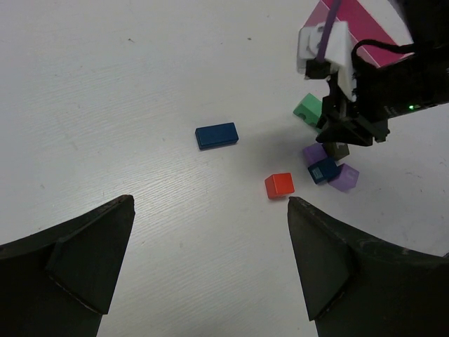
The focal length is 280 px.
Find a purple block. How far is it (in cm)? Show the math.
Position in the image: (345, 182)
Edges: (339, 189), (351, 168)
Span in pixels = √((351 − 339)² + (189 − 168)²) = 24 px
Actual span ≈ 3.8 cm
Distance from the camera = focal length × actual span / span in pixels = 280 × 3.8 / 24 = 44.3 cm
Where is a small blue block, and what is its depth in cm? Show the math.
Position in the image: (222, 135)
Edges: (197, 139), (236, 132)
Span in pixels = √((236 − 197)² + (139 − 132)²) = 40 px
Actual span ≈ 6.1 cm
Distance from the camera = focal length × actual span / span in pixels = 280 × 6.1 / 40 = 42.7 cm
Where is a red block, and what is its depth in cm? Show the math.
Position in the image: (279, 184)
Edges: (266, 188), (292, 182)
Span in pixels = √((292 − 266)² + (188 − 182)²) = 27 px
Actual span ≈ 3.9 cm
Distance from the camera = focal length × actual span / span in pixels = 280 × 3.9 / 27 = 40.4 cm
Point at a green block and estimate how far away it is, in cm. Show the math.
Position in the image: (307, 110)
Edges: (304, 119), (318, 100)
Span in pixels = √((318 − 304)² + (119 − 100)²) = 24 px
Actual span ≈ 3.8 cm
Distance from the camera = focal length × actual span / span in pixels = 280 × 3.8 / 24 = 44.3 cm
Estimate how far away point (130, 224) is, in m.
0.144
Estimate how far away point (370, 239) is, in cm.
8.7
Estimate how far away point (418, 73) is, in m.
0.255
